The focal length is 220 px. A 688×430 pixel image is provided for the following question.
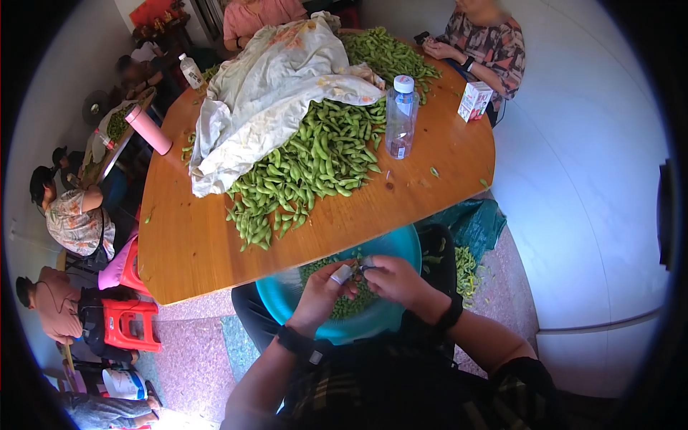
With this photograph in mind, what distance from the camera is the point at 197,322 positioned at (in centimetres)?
107.7

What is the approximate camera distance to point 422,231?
0.553m

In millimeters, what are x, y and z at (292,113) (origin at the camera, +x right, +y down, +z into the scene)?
(-94, -199, 394)

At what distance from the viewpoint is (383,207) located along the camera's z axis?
0.406 metres

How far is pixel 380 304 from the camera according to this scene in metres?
0.578

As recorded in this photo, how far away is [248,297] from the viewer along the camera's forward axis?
0.513 meters

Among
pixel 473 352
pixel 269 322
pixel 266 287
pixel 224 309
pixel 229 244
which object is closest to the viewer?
pixel 473 352

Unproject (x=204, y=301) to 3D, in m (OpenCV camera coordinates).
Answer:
(-0.851, 0.547, 1.122)

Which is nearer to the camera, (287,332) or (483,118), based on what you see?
(287,332)

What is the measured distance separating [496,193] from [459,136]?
107.0 cm

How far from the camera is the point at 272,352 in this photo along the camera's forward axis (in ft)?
0.990

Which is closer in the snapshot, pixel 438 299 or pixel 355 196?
pixel 438 299

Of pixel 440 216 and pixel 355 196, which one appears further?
pixel 440 216

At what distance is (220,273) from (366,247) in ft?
1.434

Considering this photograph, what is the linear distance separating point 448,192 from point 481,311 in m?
1.022

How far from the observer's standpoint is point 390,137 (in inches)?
16.09

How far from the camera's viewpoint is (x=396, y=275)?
0.329 m

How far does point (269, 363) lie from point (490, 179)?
0.572 m

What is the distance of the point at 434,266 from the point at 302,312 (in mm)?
346

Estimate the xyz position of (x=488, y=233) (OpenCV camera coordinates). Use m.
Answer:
(0.857, 0.106, 1.061)

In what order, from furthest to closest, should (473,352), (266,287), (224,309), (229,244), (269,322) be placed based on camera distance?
(224,309) → (266,287) → (269,322) → (229,244) → (473,352)

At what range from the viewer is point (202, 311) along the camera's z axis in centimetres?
109.4

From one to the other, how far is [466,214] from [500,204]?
413 millimetres
